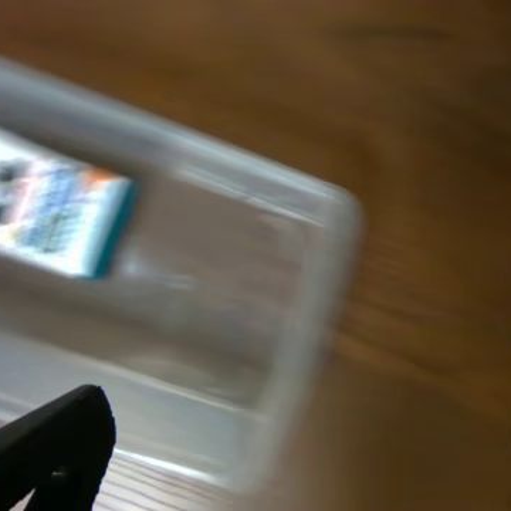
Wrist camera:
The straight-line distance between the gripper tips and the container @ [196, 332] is 11.3 in.
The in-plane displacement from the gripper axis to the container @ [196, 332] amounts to 3.9 in to the left and 5.4 in down.
